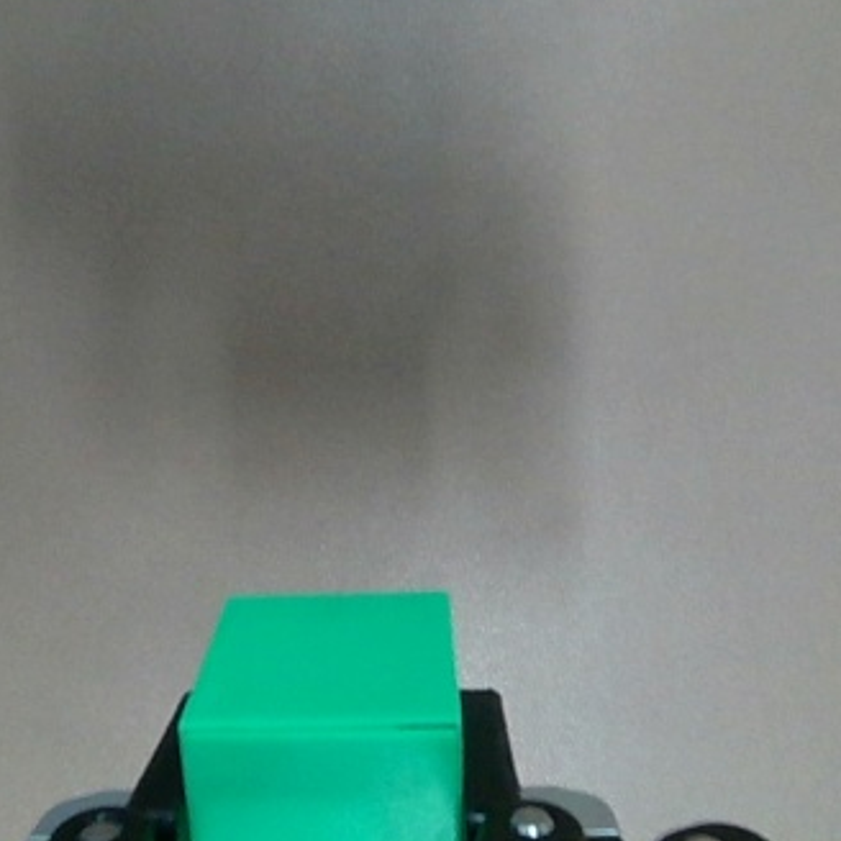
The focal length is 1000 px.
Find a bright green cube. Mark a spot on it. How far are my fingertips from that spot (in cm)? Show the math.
Where the fingertips would meet: pixel (340, 742), depth ≈ 16.4 cm
Bright green cube: pixel (324, 716), depth ≈ 12.4 cm
Ahead = object depth - fingertip depth = 12.4 - 16.4 = -4.0 cm
Right of the fingertips ≈ 0.1 cm
Down from the fingertips ≈ -1.8 cm
Straight-line distance = √(ahead² + right² + down²) = √((-4.0)² + 0.1² + (-1.8)²) = 4.4 cm
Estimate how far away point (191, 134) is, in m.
0.257
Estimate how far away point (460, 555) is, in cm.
25.9
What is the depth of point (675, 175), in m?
0.258
